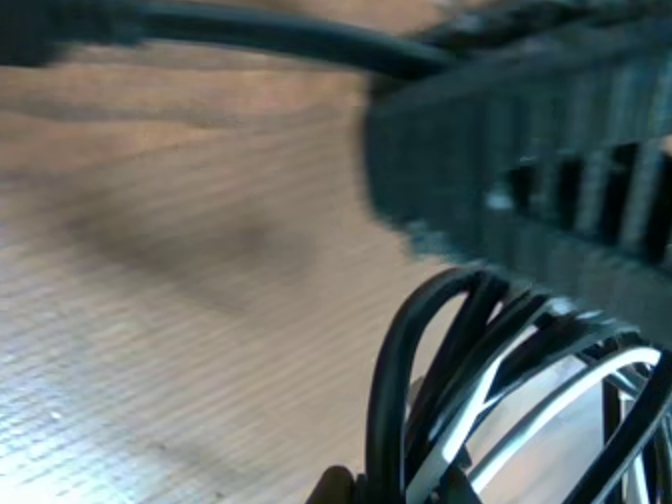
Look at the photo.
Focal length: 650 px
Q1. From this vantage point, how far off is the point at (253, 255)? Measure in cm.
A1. 25.3 cm

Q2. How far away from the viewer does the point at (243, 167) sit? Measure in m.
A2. 0.248 m

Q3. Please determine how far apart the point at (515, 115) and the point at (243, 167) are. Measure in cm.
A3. 19.4 cm

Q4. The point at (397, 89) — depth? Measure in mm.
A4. 68 mm

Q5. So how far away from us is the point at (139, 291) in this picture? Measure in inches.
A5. 8.9 in

